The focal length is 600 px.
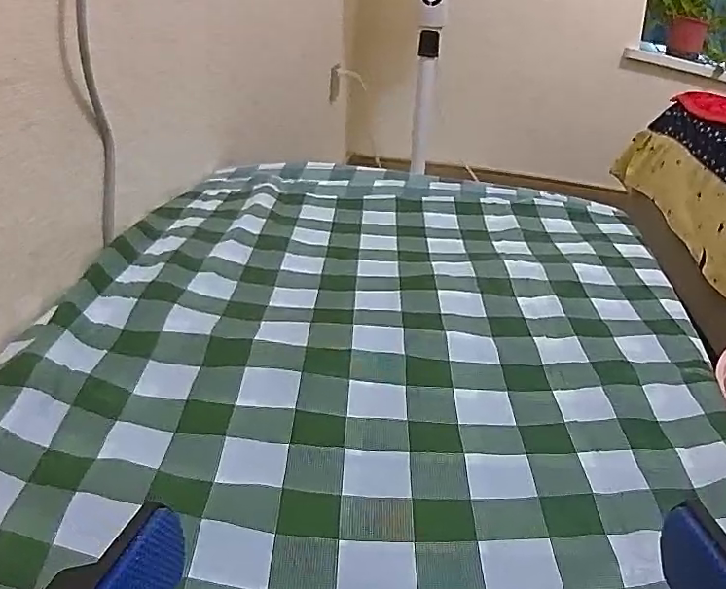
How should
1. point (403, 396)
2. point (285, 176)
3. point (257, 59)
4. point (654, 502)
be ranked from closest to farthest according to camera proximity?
point (654, 502), point (403, 396), point (285, 176), point (257, 59)

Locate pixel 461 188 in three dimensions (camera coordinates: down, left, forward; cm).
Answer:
(-11.6, -10.5, 63.7)

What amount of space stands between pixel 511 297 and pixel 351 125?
1.326 metres

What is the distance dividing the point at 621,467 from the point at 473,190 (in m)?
0.411

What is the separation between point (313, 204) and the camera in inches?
23.73

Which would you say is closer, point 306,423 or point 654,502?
point 654,502

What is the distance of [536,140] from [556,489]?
4.961 ft

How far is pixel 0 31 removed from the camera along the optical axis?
0.963ft

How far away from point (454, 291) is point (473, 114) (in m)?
1.288

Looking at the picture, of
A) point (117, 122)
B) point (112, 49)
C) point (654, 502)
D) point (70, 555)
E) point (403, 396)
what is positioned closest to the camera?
point (70, 555)

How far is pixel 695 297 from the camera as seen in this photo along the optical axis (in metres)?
0.856

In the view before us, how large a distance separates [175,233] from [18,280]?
0.164m

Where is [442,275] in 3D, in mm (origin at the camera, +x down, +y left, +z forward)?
(-15, -62, 470)

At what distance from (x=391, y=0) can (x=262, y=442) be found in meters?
1.497

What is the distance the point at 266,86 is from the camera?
2.848ft

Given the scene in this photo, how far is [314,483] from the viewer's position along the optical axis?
273 millimetres

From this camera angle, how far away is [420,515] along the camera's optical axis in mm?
258

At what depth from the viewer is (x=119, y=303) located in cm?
38.4

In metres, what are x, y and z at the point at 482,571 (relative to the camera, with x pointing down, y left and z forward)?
(0.116, -0.048, 0.227)

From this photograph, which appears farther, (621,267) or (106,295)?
(621,267)

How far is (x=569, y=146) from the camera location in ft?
5.327

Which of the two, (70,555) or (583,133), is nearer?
(70,555)

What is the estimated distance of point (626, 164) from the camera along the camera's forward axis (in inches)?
49.03
